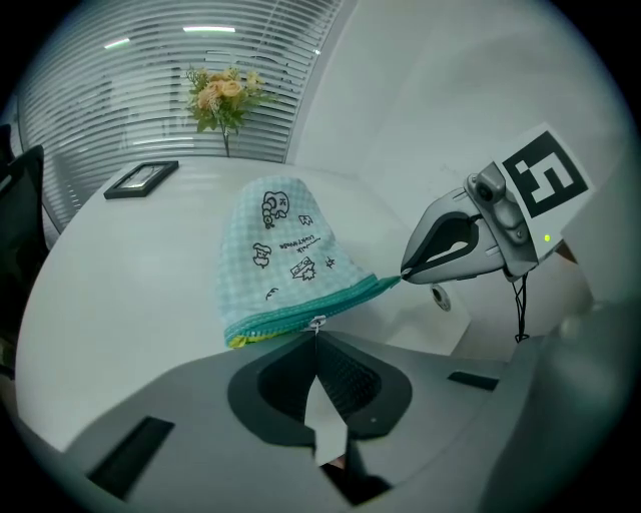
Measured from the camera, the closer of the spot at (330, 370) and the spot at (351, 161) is the spot at (330, 370).
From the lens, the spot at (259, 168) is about 350 millimeters away.
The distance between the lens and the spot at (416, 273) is 140 millimeters.
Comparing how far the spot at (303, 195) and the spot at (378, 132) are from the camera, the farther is the spot at (378, 132).
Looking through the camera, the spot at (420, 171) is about 369 millimeters away.
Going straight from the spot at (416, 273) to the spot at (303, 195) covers 154 millimeters.
